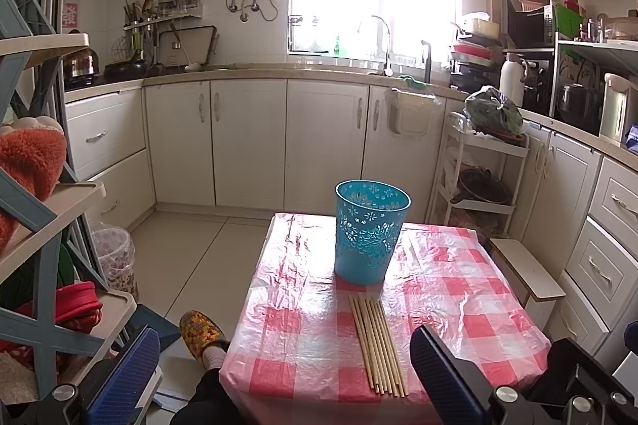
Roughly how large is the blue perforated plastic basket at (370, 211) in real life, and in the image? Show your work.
Physical size ≈ 19.4 cm
Edges: (371, 284), (373, 181)
Size in the image = √((373 − 371)² + (284 − 181)²) = 103 px
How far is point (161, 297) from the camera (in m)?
1.140
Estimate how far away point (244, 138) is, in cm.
145.2
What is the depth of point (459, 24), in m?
1.322
